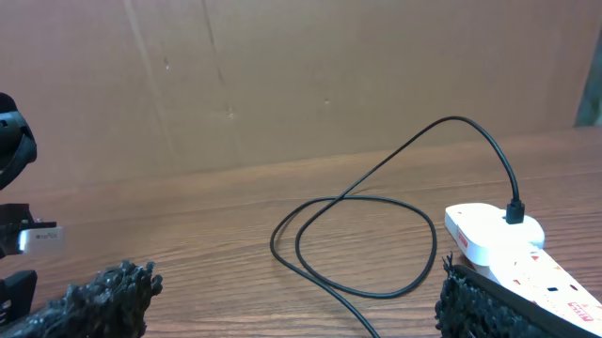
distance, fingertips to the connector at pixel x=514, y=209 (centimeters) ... 27.7
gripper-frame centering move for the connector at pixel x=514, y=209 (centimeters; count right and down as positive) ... 20.1, 8.3
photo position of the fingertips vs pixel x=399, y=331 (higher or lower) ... higher
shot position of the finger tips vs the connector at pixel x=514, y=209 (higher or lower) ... lower
